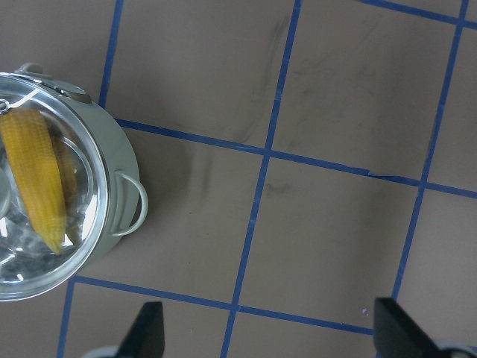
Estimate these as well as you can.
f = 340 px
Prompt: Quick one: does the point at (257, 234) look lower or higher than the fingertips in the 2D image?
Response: The point at (257, 234) is higher in the 2D image.

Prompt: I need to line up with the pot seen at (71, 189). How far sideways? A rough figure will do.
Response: For the pot seen at (71, 189): 0.23m left.

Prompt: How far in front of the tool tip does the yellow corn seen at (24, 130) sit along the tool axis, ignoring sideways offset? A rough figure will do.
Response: The yellow corn seen at (24, 130): 0.25m.

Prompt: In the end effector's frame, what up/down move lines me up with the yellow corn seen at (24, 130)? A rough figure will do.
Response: You'd move 0.09m up.

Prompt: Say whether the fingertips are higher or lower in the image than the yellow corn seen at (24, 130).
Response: In the image, the fingertips appear lower than the yellow corn seen at (24, 130).

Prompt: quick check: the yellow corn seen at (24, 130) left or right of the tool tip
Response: Left, I think.

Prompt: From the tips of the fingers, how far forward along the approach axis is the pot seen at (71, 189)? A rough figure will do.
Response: I'd say 0.28m.

